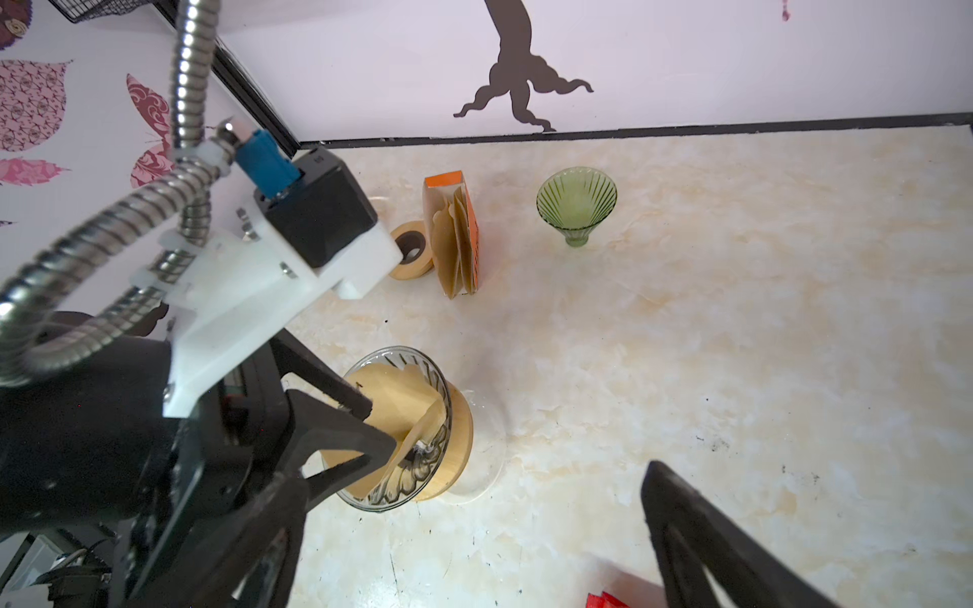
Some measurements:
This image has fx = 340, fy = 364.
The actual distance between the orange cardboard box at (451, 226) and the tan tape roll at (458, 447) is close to 264 millimetres.
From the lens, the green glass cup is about 451 millimetres away.
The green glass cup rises 76 millimetres from the table.
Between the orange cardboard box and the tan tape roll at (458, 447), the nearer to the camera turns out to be the tan tape roll.
